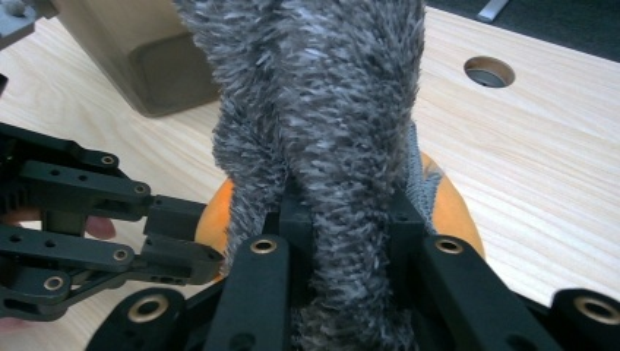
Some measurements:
From the lens, the spot at pixel (320, 149) is about 0.076 m away.
Between the spot at pixel (199, 92) and the spot at pixel (133, 215), the nearer to the camera turns out to be the spot at pixel (133, 215).
The spot at pixel (306, 97) sits 0.074 m from the camera.
